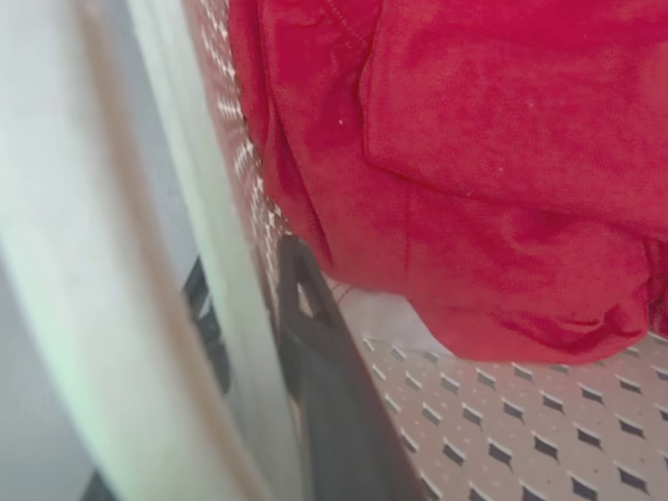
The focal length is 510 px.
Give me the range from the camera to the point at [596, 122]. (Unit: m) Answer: 0.178
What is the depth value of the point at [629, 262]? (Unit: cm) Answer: 19.7
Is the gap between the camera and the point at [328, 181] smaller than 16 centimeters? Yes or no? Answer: no
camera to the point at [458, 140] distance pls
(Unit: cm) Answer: 18.7
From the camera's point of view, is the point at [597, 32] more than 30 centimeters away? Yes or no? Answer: no
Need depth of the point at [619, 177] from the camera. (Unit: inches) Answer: 7.1
